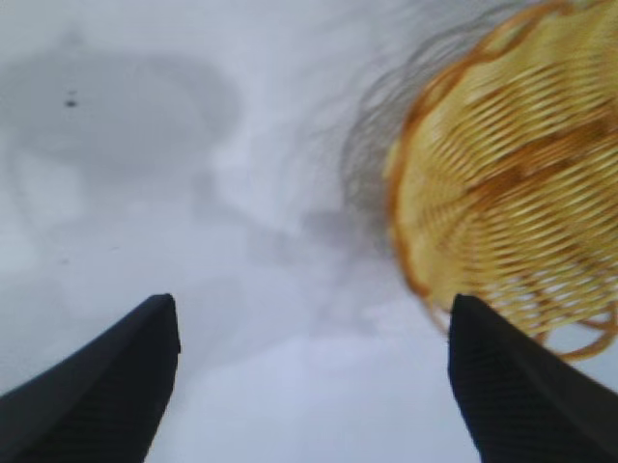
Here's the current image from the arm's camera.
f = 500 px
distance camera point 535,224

21.0 centimeters

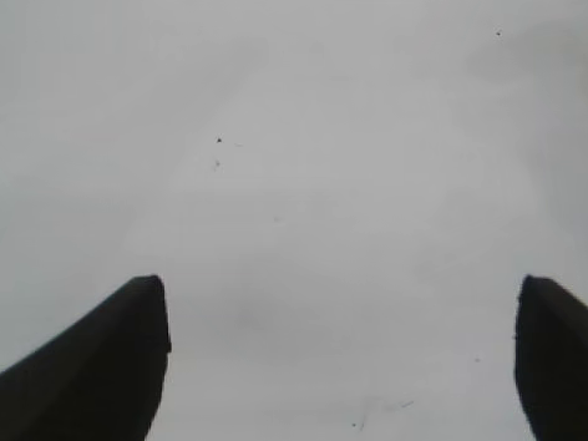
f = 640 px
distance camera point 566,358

9.8 centimeters

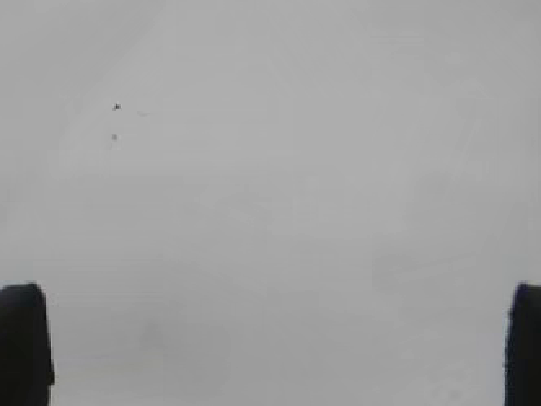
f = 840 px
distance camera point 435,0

46.6 centimeters

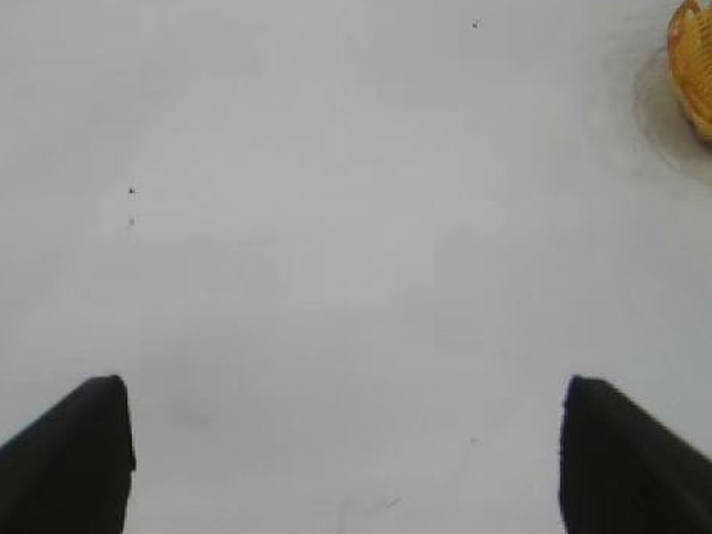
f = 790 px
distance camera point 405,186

41.6 centimeters

